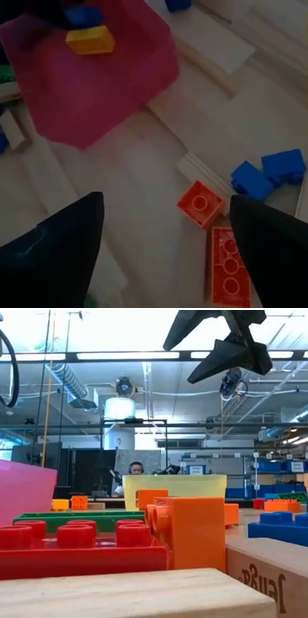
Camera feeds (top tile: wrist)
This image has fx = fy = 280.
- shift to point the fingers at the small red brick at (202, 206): 4.1cm right, 7.4cm down
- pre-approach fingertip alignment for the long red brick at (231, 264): 6.4cm right, 11.5cm down
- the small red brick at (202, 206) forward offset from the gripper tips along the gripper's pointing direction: 12.2cm
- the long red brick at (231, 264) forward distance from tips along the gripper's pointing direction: 9.4cm
